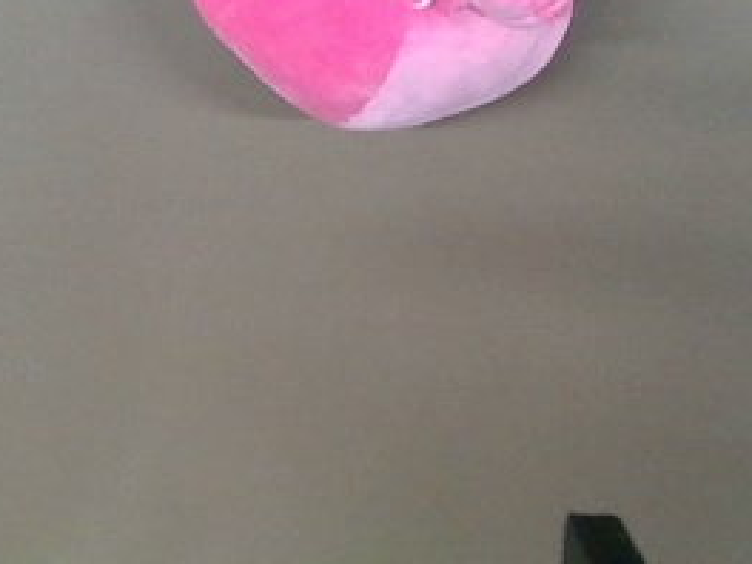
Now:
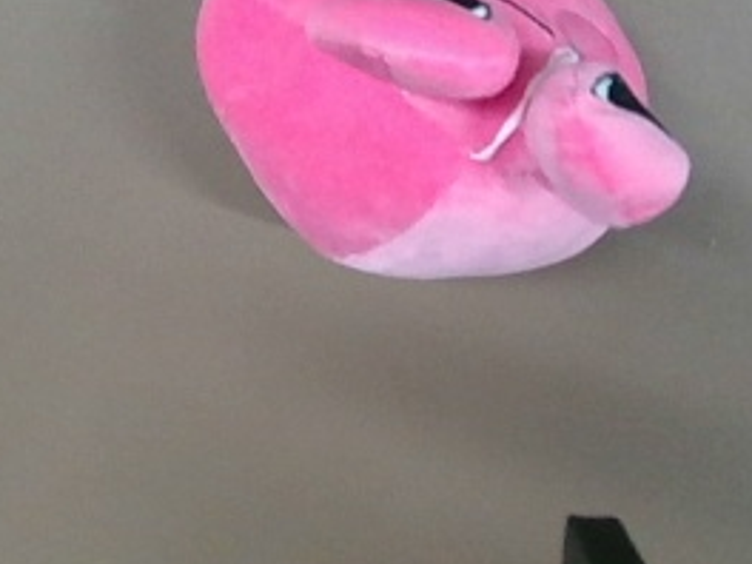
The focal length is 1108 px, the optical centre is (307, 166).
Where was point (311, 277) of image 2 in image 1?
[337, 155]
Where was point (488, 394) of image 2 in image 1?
[511, 213]
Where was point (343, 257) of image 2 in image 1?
[347, 122]
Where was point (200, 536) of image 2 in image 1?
[306, 395]
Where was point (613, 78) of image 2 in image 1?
out of view
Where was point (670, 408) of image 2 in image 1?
[667, 185]
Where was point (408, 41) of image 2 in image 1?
out of view
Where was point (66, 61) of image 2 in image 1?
[89, 31]
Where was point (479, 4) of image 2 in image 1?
out of view
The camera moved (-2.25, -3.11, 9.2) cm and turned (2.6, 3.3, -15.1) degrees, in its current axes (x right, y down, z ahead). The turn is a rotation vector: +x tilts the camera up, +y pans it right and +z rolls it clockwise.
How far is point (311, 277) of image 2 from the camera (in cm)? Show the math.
Same point in image 1: (337, 155)
Lens distortion: small
With the camera's turn undone = (337, 155) rotated by (-2.6, -3.3, 15.1) degrees = (269, 205)
Shift in y = 205 − 277 = -72 px
Pixels from centre = 205 − 166 = 39 px
Depth = (focal length × move down − pixels from centre × move ahead) ÷ shift = (1108 × (-3.11) − 39 × 9.2) ÷ (-72) = (-3445.88 − 358.8) ÷ (-72) = -3804.68 ÷ (-72) = 52.8 cm
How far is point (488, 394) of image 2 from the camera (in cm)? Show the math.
Same point in image 1: (511, 213)
Lens distortion: small
With the camera's turn undone = (511, 213) rotated by (-2.6, -3.3, 15.1) degrees = (421, 305)
Shift in y = 305 − 394 = -89 px
Pixels from centre = 305 − 166 = 139 px
Depth = (focal length × move down − pixels from centre × move ahead) ÷ shift = (1108 × (-3.11) − 139 × 9.2) ÷ (-89) = (-3445.88 − 1278.8) ÷ (-89) = -4724.68 ÷ (-89) = 53.1 cm
